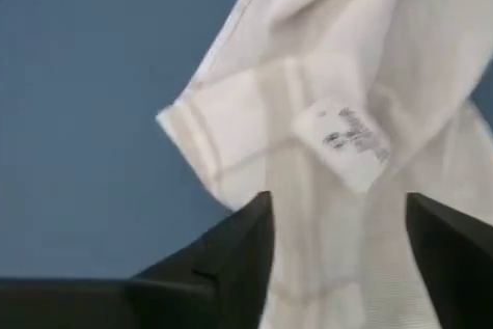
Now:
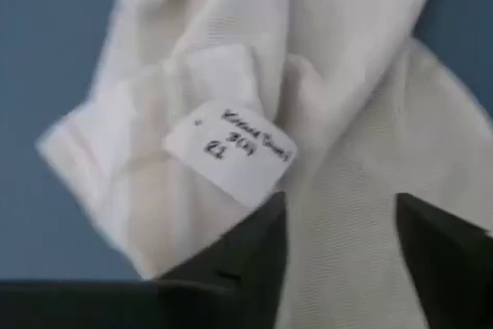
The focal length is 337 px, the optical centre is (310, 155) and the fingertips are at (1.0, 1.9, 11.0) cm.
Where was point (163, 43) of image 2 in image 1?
[280, 52]
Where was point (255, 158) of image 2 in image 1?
[364, 156]
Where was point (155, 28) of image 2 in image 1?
[276, 38]
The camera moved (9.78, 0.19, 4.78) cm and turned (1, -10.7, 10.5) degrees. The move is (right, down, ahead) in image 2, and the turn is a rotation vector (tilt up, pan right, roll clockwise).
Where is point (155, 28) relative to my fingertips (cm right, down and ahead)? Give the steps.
Match in image 1: (276, 38)
Lens distortion: small
Corrected for the turn = (276, 38) rotated by (-1, 10.7, -10.5) degrees = (319, 48)
Disparity in x = 319 - 155 = 164 px
Pixels from centre = 319 - 310 = 9 px
Depth = (focal length · move right - pixels from centre · move ahead) / disparity = (337 · 9.78 - 9 · 4.78) / 164 = (3295.86 - 43.02) / 164 = 3252.84 / 164 = 19.8 cm
Right of the camera = (x - centre x) · depth / focal length = (155 - 310) · 19.8 / 337 = -9.1 cm
Down from the camera = (y - centre y) · depth / focal length = (28 - 155) · 19.8 / 337 = -7.5 cm
From the fingertips = (right, down, depth) - fingertips = (-9.1, -7.5, 19.8) - (1.0, 1.9, 11.0) = (-10.1, -9.4, 8.8) cm
Between the fingers? no
